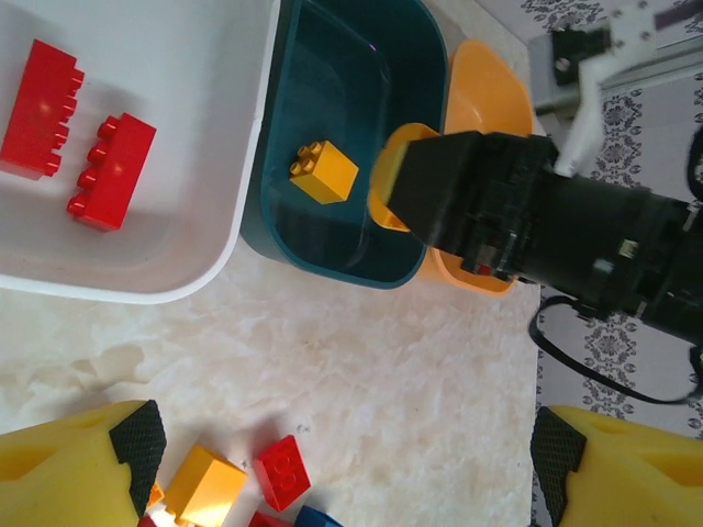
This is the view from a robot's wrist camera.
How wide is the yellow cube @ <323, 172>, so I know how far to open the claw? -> The physical width of the yellow cube @ <323, 172> comes out to 5.2 centimetres.
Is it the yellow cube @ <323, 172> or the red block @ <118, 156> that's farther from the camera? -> Comparing the yellow cube @ <323, 172> with the red block @ <118, 156>, the object at greater depth is the yellow cube.
